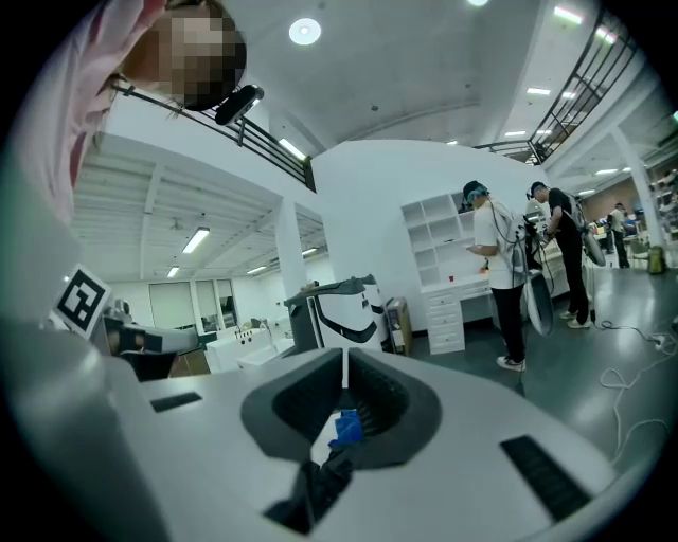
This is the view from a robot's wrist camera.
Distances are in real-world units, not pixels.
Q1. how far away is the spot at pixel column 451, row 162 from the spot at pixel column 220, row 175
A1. roughly 2.99 m

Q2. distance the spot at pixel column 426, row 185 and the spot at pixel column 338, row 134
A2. roughly 4.47 m

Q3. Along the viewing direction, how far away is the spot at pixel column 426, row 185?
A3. roughly 2.04 m

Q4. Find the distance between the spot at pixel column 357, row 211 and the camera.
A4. roughly 2.51 m

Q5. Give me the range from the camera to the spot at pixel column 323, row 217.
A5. roughly 2.81 m

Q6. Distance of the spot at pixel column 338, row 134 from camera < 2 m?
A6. no

